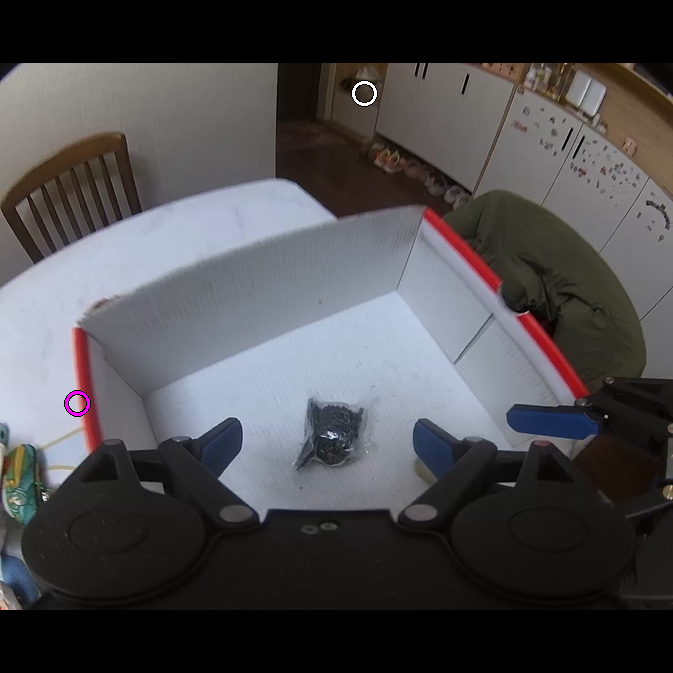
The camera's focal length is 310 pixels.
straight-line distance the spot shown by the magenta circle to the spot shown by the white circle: 271.2 centimeters
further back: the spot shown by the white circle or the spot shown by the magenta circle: the spot shown by the white circle
